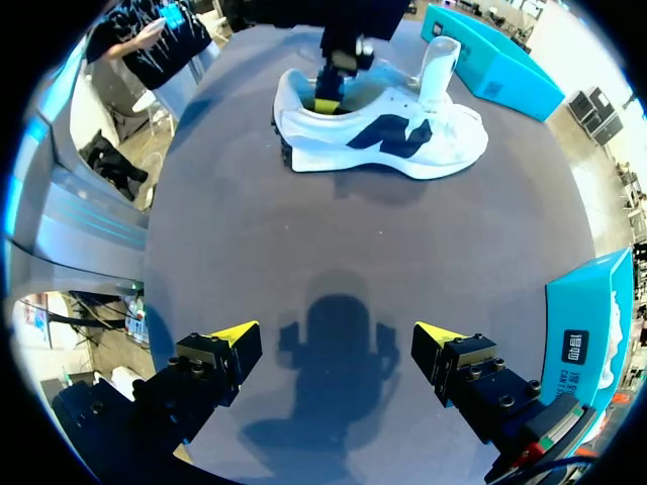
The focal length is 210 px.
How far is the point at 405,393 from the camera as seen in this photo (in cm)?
20.1

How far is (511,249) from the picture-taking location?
0.23 meters

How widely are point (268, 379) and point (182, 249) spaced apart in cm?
20.8

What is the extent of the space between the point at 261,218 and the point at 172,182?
0.654 feet

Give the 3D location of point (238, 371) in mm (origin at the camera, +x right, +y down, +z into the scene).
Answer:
(-42, 52, 72)

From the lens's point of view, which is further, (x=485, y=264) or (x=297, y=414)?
(x=485, y=264)

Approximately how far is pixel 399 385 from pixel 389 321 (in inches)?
3.23

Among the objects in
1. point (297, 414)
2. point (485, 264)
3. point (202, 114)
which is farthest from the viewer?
point (202, 114)

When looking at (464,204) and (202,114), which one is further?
(202,114)

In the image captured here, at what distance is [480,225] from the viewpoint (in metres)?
0.24

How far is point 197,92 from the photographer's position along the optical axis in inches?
12.65

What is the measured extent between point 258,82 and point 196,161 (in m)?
0.21

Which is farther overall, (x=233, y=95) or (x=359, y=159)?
(x=233, y=95)

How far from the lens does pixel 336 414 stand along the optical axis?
0.645 ft

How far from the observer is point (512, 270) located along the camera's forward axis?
0.23 metres

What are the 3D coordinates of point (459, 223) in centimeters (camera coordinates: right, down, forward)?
(15.8, -3.2, 24.3)

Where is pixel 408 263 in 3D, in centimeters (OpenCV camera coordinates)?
(8.2, 1.7, 23.4)

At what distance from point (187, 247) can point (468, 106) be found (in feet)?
1.81

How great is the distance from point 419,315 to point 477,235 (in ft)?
0.44

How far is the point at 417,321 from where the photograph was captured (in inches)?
8.65

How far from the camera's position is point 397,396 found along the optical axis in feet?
0.66

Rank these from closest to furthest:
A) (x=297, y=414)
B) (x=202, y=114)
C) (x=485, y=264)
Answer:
1. (x=297, y=414)
2. (x=485, y=264)
3. (x=202, y=114)

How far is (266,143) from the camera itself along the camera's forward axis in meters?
0.27
